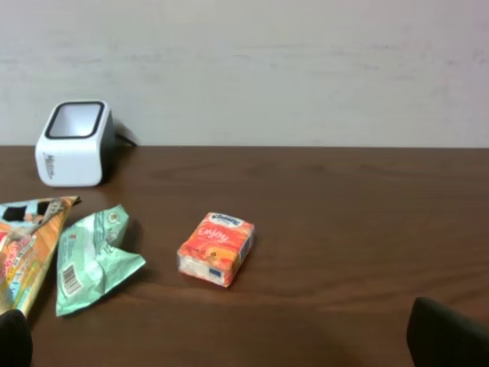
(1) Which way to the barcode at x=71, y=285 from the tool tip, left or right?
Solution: Left.
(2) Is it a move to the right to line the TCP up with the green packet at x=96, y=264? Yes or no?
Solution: No.
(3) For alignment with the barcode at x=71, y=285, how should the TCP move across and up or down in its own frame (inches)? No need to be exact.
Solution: 5 in left, then 5 in down.
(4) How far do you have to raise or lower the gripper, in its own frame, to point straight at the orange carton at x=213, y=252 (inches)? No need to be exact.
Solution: 4 in down.
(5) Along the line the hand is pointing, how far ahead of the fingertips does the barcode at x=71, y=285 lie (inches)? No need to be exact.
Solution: 7 in.
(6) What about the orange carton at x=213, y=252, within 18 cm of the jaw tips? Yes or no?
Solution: No.
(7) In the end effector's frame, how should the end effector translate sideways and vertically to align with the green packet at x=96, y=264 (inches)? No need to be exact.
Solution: 4 in left, then 4 in down.
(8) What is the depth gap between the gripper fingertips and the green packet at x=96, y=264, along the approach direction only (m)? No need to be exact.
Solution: 0.19 m.
